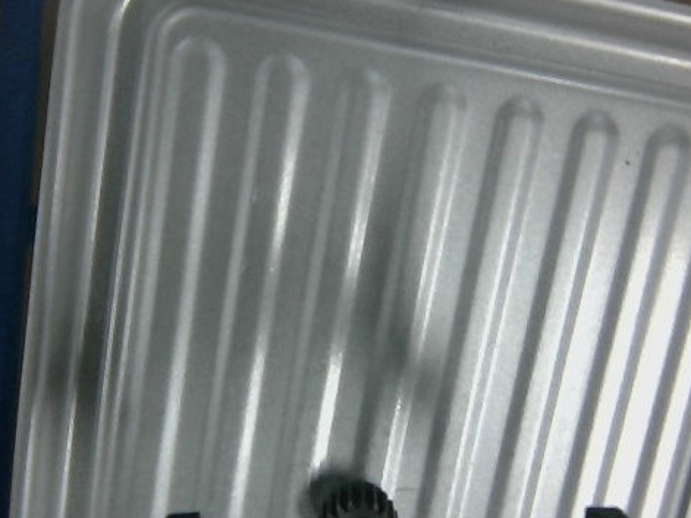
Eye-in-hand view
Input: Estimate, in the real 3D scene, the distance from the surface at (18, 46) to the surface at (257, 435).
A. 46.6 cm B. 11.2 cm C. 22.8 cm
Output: B
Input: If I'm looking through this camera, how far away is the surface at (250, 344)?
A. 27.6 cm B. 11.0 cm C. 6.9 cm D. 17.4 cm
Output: D
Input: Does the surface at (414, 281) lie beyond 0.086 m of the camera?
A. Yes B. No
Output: A
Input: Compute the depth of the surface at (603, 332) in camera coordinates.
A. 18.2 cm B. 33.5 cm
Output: A
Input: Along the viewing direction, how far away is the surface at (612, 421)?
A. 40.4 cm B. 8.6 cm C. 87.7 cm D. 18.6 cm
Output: D
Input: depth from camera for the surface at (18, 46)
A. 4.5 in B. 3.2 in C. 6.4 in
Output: C
